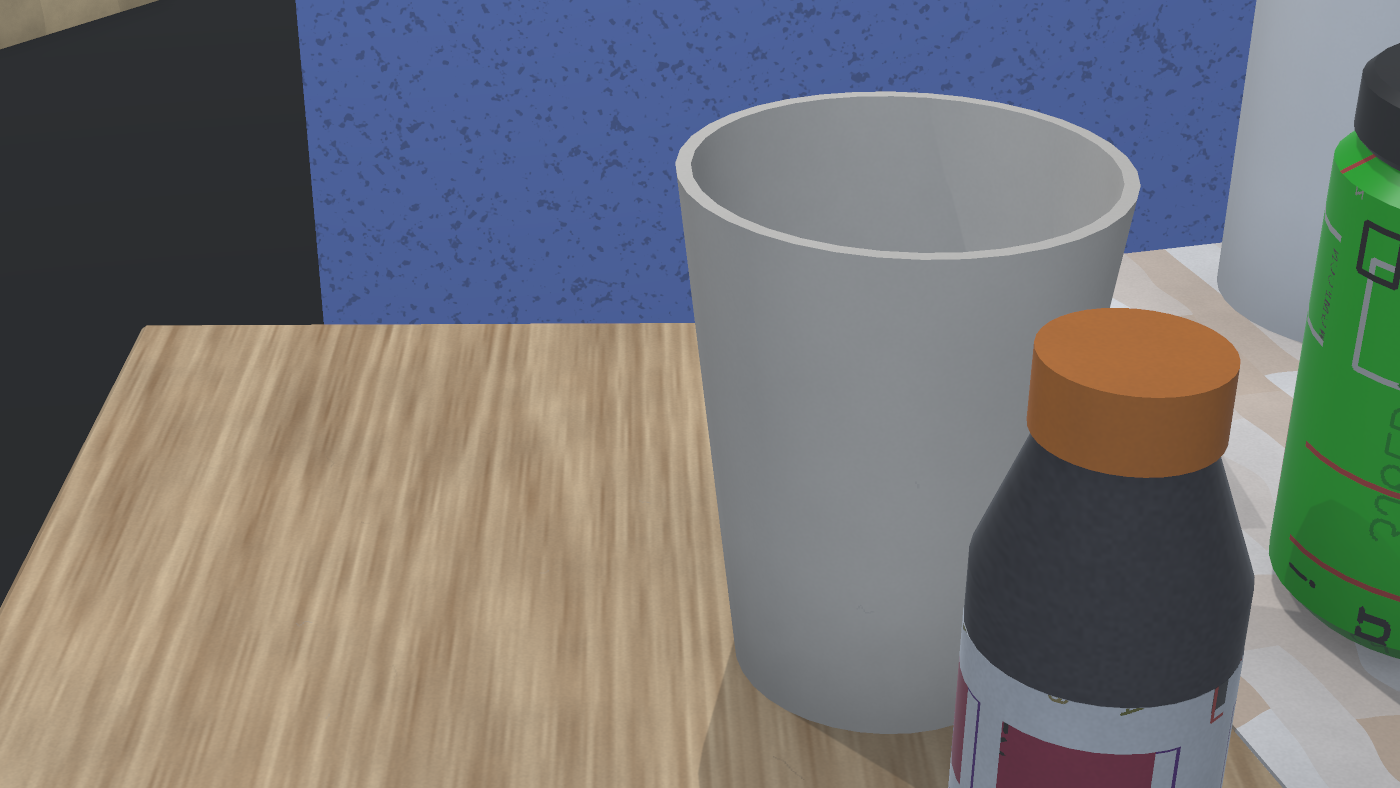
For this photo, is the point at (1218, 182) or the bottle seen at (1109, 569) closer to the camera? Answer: The bottle seen at (1109, 569)
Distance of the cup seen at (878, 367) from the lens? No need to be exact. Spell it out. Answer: Thirty-six centimetres
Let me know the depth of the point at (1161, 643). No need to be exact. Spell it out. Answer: Twenty-nine centimetres
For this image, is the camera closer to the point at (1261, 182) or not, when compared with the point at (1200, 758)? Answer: No
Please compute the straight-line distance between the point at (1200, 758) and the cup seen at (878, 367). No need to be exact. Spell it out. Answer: Nine centimetres
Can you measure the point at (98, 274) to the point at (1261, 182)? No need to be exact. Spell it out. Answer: Two hundred seven centimetres
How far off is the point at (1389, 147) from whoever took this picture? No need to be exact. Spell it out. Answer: Thirty-nine centimetres
